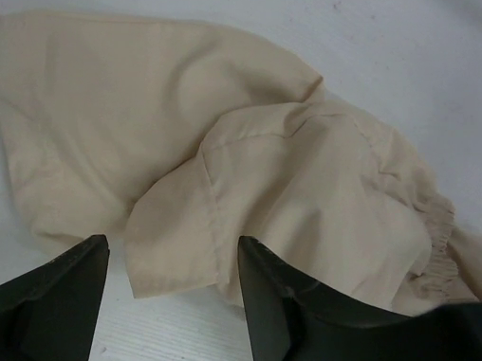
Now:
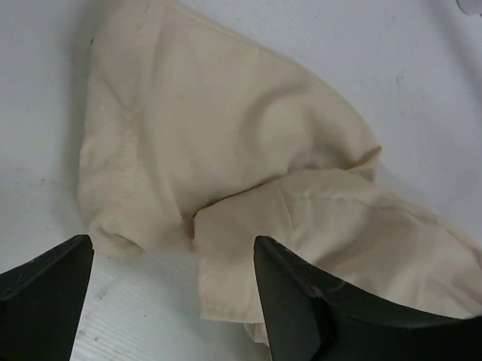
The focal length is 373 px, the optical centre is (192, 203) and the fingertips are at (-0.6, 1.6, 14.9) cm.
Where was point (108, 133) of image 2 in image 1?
[27, 146]
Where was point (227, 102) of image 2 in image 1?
[139, 84]
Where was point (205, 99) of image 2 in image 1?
[115, 87]
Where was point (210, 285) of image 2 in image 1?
[141, 266]
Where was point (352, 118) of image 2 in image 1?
[281, 57]
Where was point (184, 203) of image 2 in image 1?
[127, 189]
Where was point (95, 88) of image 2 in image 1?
[1, 110]
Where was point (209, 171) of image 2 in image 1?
[137, 153]
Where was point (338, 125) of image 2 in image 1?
[264, 68]
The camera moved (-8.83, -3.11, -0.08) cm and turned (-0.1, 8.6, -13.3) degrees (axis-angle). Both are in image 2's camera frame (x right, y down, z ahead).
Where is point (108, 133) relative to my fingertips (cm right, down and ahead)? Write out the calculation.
In image 1: (27, 146)
Lens distortion: small
With the camera's turn undone = (27, 146) rotated by (0.1, -8.6, 13.3) degrees = (-25, 95)
Parallax in x = -25 − 108 = -133 px
Pixels from centre = -25 − 192 = -217 px
Depth = (focal length × move right − pixels from centre × move ahead) ÷ parallax = (373 × (-8.83) − (-217) × (-0.08)) ÷ (-133) = (-3293.59 − 17.36) ÷ (-133) = -3310.95 ÷ (-133) = 24.9 cm
Right of the camera = (x − centre x) × depth ÷ focal length = (108 − 192) × 24.9 ÷ 373 = -5.6 cm
Down from the camera = (y − centre y) × depth ÷ focal length = (133 − 203) × 24.9 ÷ 373 = -4.7 cm
From the fingertips = (right, down, depth) − fingertips = (-5.6, -4.7, 24.9) − (-0.6, 1.6, 14.9) = (-5.0, -6.3, 10.0) cm
Would the fingertips close on that exact spot? no
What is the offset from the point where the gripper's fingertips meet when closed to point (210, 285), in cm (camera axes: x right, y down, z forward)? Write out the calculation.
In image 1: (141, 266)
Lens distortion: small
With the camera's turn undone = (141, 266) rotated by (0.1, -8.6, 13.3) degrees = (69, 247)
Parallax in x = 69 − 210 = -141 px
Pixels from centre = 69 − 192 = -123 px
Depth = (focal length × move right − pixels from centre × move ahead) ÷ parallax = (373 × (-8.83) − (-123) × (-0.08)) ÷ (-141) = (-3293.59 − 9.84) ÷ (-141) = -3303.43 ÷ (-141) = 23.4 cm
Right of the camera = (x − centre x) × depth ÷ focal length = (210 − 192) × 23.4 ÷ 373 = 1.1 cm
Down from the camera = (y − centre y) × depth ÷ focal length = (285 − 203) × 23.4 ÷ 373 = 5.1 cm
From the fingertips = (right, down, depth) − fingertips = (1.1, 5.1, 23.4) − (-0.6, 1.6, 14.9) = (1.7, 3.5, 8.5) cm
Would the fingertips close on that exact spot? no
